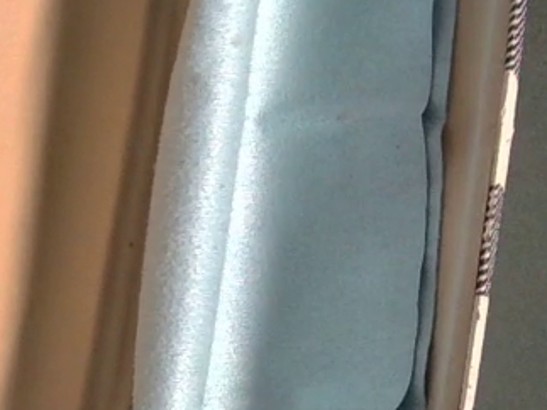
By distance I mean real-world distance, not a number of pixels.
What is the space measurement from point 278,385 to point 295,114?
44 millimetres

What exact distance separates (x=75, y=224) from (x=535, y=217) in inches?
4.25

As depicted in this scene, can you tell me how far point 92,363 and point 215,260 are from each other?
0.096 ft

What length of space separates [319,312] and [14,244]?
0.050m

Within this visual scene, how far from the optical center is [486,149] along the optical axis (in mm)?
111

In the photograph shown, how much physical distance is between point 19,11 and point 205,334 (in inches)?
2.31

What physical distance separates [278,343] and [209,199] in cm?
2.6

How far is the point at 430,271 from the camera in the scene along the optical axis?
0.381 feet

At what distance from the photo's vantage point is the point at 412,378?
0.114 m

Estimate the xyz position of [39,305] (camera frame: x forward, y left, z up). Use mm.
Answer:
(119, 39, -17)

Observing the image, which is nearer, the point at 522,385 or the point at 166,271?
the point at 166,271

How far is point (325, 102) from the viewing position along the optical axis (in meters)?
0.124

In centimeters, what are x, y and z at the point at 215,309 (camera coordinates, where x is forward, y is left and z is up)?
(11.6, 0.9, -1.7)

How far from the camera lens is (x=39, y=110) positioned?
119 mm

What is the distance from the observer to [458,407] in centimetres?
10.6

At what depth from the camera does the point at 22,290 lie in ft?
0.383

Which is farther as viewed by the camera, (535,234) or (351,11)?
(535,234)

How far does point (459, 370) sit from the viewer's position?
10.8 cm

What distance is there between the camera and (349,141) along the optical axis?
122 mm

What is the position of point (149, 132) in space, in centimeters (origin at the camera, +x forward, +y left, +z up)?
(12.8, 2.2, 1.2)

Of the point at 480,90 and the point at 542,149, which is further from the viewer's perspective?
the point at 542,149
